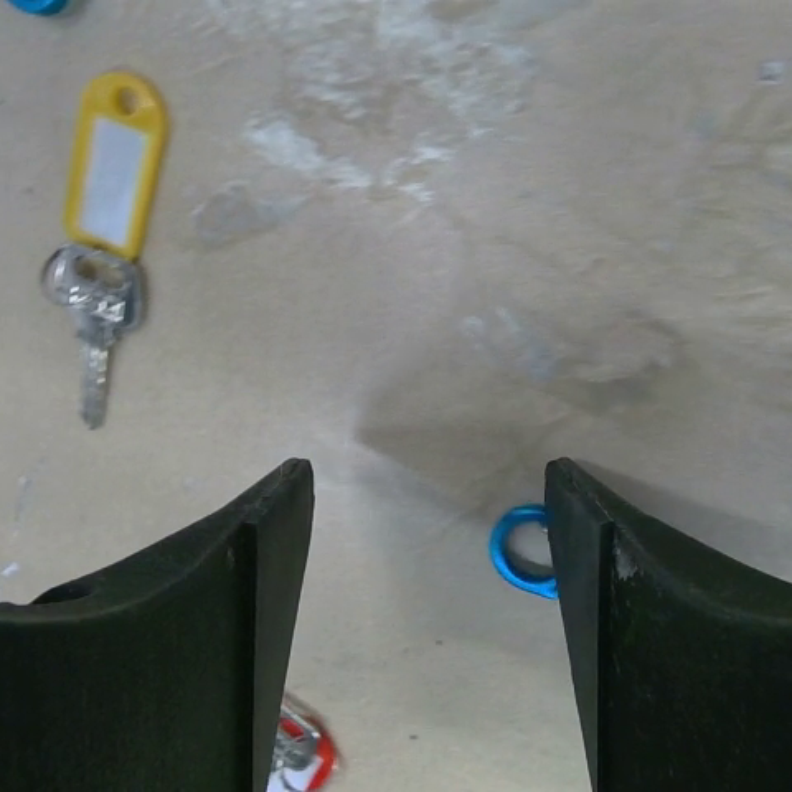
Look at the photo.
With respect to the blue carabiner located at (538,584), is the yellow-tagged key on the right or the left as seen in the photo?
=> left
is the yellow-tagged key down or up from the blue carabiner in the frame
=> up
